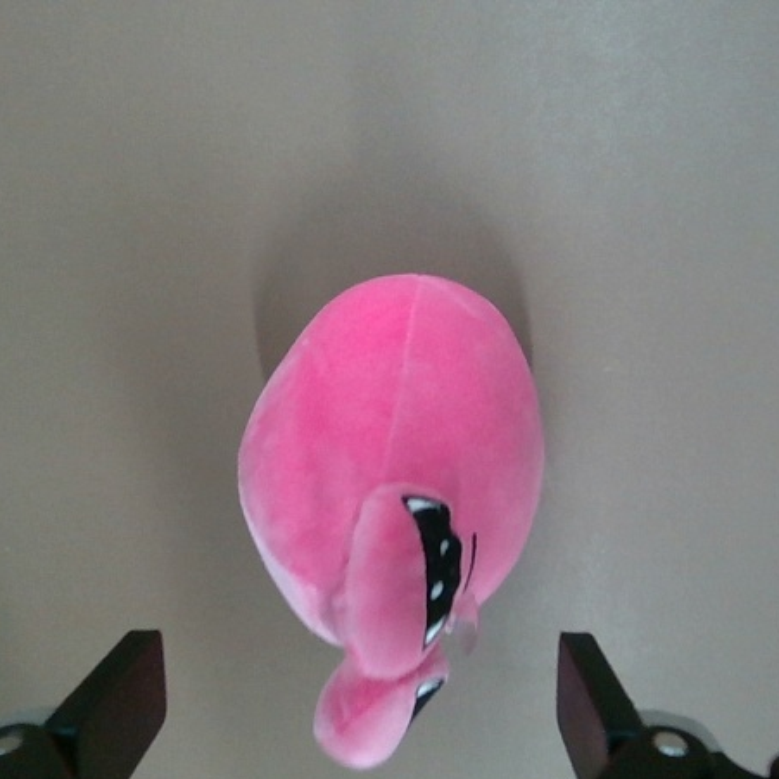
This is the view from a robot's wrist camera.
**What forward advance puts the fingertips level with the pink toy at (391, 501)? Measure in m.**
approx. 0.058 m

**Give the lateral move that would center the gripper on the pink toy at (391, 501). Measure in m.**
right by 0.006 m

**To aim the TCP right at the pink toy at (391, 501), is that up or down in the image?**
up

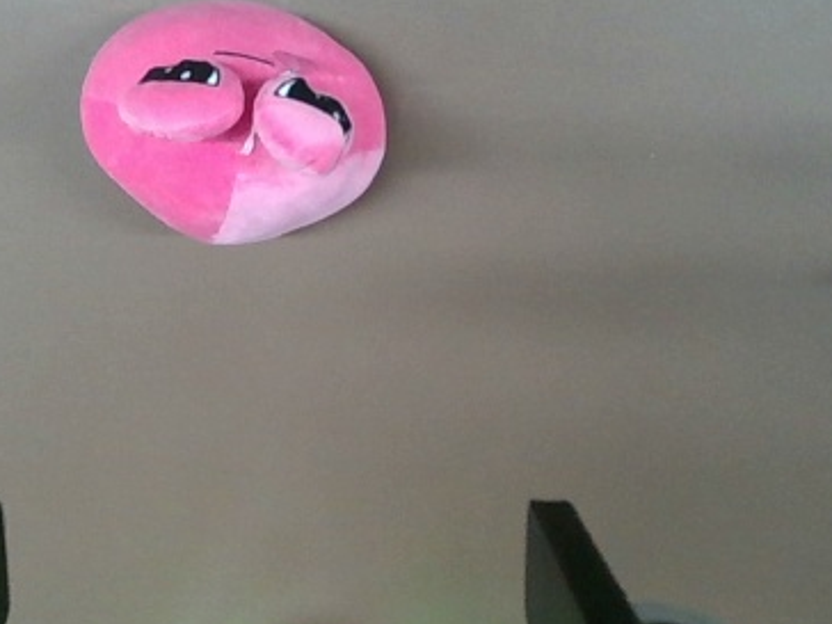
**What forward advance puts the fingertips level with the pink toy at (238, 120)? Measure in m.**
approx. 0.288 m

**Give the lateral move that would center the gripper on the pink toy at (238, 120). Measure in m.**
left by 0.033 m

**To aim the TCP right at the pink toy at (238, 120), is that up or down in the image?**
up

